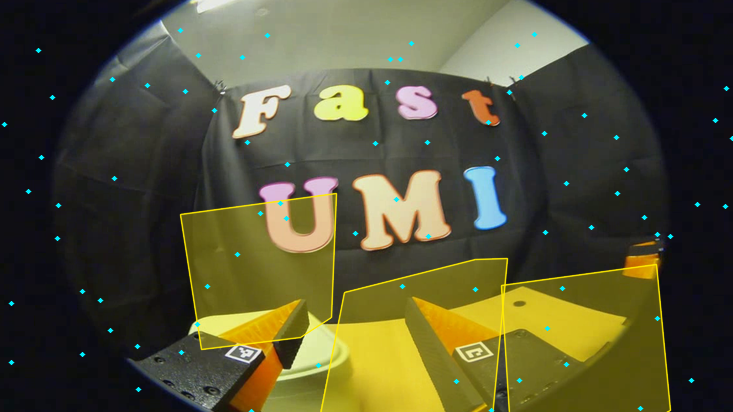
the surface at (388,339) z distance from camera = 51.0 centimeters
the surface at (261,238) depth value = 67.1 centimeters
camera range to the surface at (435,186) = 72.1 centimeters
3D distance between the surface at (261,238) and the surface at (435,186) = 67.2 centimeters
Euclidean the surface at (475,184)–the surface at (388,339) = 69.9 centimeters
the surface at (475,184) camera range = 72.0 centimeters
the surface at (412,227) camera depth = 69.8 centimeters
